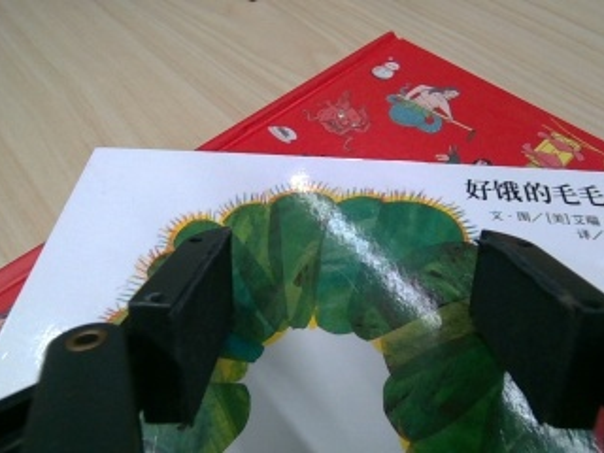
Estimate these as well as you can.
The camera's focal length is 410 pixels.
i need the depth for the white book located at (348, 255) 114 mm
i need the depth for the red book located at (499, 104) 166 mm
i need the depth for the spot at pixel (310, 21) 228 mm
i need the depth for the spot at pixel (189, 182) 130 mm
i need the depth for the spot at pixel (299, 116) 168 mm
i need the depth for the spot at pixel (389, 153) 154 mm
